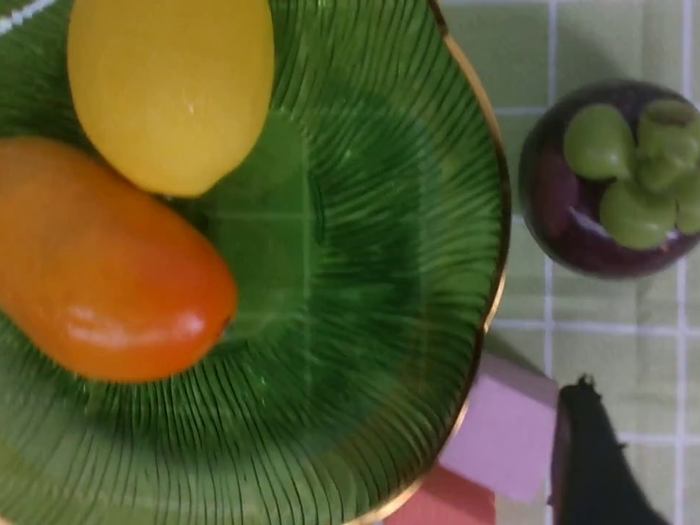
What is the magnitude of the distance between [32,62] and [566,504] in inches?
9.87

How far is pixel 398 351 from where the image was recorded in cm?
24.9

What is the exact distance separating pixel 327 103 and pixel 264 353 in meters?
0.102

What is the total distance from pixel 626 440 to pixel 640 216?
0.332 ft

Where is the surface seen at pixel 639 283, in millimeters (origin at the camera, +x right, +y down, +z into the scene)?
(106, 8, 237)

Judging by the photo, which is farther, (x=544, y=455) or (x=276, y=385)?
(x=276, y=385)

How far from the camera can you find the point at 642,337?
23.7 cm

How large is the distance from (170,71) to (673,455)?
0.702 ft

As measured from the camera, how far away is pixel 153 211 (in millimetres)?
213

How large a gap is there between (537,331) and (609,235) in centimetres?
6.9

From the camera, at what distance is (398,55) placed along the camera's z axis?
227mm

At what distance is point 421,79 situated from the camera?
225mm

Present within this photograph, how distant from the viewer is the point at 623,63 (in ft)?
0.773

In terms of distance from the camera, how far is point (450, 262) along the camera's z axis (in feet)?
0.769

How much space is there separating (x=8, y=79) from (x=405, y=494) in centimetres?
20.9

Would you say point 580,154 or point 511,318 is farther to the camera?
point 511,318

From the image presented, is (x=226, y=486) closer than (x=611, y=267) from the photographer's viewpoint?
No

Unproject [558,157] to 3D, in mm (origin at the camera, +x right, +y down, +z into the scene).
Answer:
(63, -32, 196)

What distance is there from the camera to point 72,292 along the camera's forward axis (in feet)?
0.654

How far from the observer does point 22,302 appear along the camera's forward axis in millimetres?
206

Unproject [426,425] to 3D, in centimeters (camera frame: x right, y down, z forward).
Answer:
(2.7, 5.7, 22.8)
